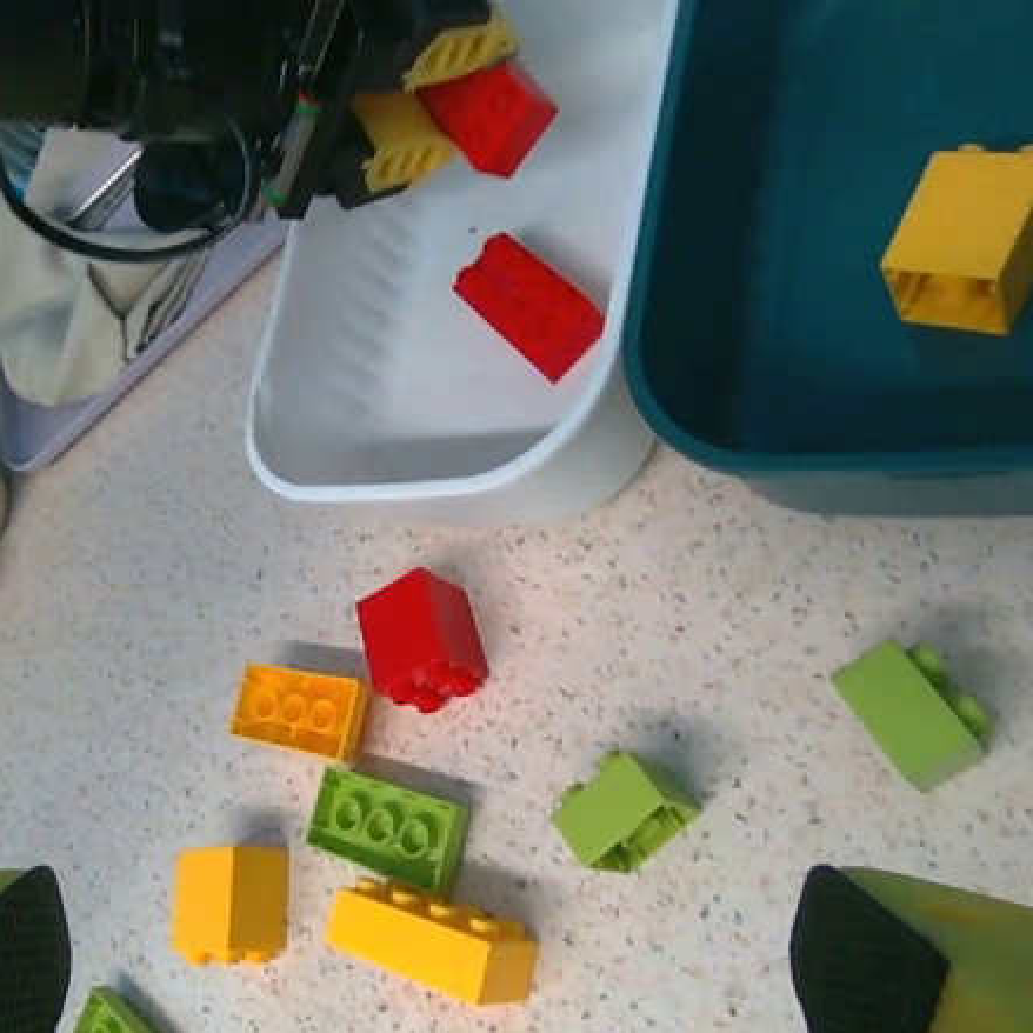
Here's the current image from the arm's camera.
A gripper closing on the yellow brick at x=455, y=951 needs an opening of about one inch.
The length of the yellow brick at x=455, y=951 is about three inches.
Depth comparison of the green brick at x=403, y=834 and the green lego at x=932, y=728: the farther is the green brick.
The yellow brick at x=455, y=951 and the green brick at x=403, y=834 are two inches apart.
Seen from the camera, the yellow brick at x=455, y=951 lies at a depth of eleven inches.
